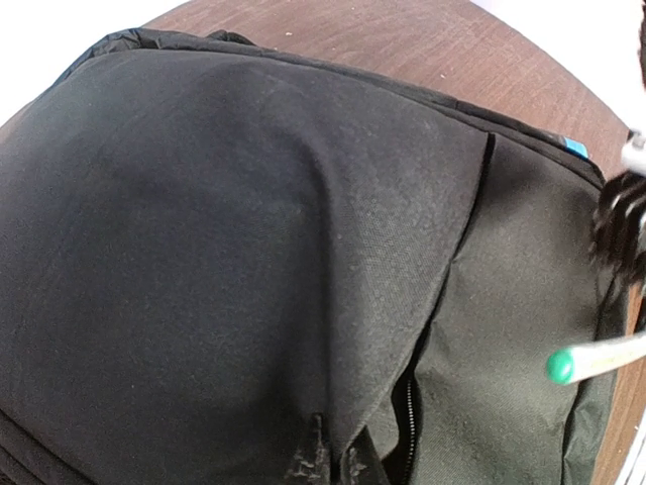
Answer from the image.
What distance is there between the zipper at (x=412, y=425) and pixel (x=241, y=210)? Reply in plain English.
The zipper at (x=412, y=425) and pixel (x=241, y=210) sit about 0.112 m from each other.

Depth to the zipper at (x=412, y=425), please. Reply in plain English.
The zipper at (x=412, y=425) appears at a camera distance of 0.123 m.

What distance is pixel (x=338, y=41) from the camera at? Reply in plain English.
Looking through the camera, pixel (x=338, y=41) is about 0.319 m away.

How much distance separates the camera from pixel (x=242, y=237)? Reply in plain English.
The image puts pixel (x=242, y=237) at a depth of 0.130 m.

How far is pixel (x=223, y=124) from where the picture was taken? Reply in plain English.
Seen from the camera, pixel (x=223, y=124) lies at a depth of 0.146 m.

